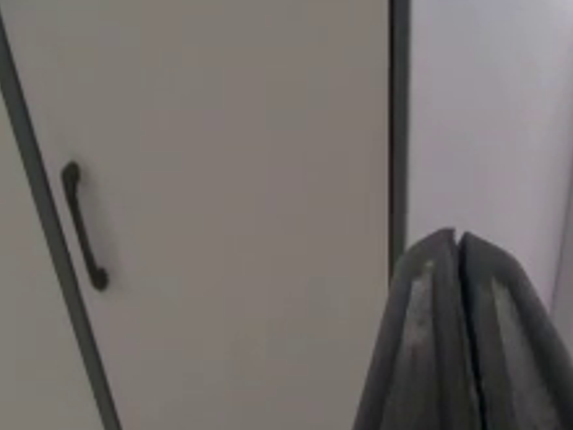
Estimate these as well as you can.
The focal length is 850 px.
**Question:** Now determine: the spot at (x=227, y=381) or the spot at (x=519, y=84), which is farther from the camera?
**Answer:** spot at (x=519, y=84)

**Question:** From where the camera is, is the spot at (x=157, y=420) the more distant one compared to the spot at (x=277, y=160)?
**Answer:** Yes

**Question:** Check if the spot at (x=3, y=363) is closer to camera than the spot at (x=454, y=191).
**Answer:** Yes

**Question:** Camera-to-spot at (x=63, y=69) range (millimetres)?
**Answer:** 549

